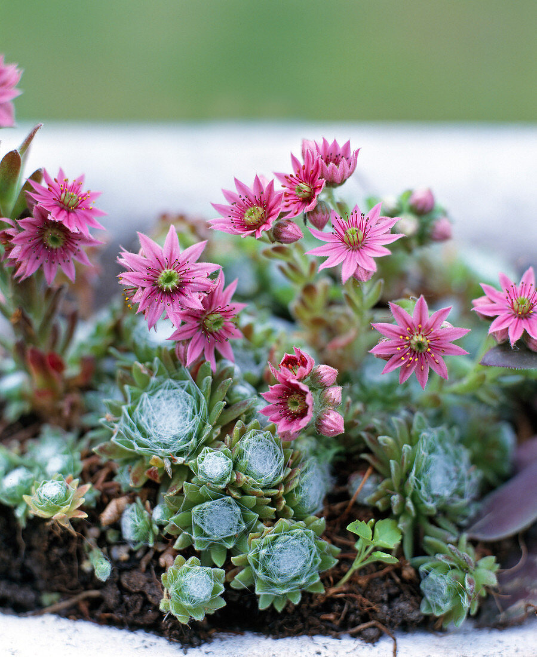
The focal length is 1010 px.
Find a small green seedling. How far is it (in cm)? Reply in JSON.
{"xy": [372, 541], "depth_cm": 24.6}
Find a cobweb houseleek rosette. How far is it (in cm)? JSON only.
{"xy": [423, 478], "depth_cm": 26.3}
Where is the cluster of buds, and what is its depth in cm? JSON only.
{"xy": [303, 396], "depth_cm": 24.1}
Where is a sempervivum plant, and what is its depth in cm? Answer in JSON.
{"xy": [166, 416], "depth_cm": 25.6}
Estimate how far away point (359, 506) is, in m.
0.275
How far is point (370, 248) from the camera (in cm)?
24.9
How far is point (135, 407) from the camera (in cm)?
26.2
